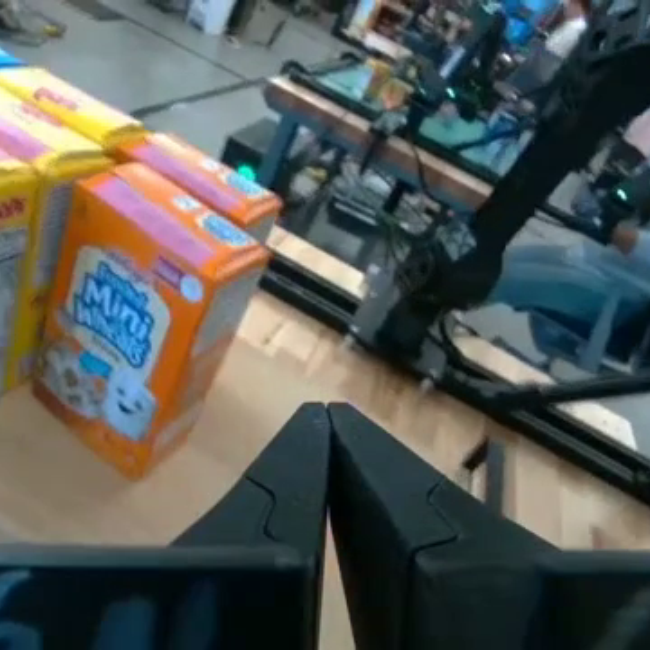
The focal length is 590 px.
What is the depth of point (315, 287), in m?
0.771
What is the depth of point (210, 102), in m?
3.716
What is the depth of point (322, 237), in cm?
266.4
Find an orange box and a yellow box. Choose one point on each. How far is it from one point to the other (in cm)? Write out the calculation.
Orange box: pixel (232, 195), depth ≈ 26.3 cm
Yellow box: pixel (87, 116), depth ≈ 27.3 cm
Gap across the image ≈ 7.9 cm
Depth gap = 27.3 - 26.3 = 1.0 cm
Total distance = √(gap across the image² + depth gap²) = √(7.9² + 1.0²) = 8.0 cm
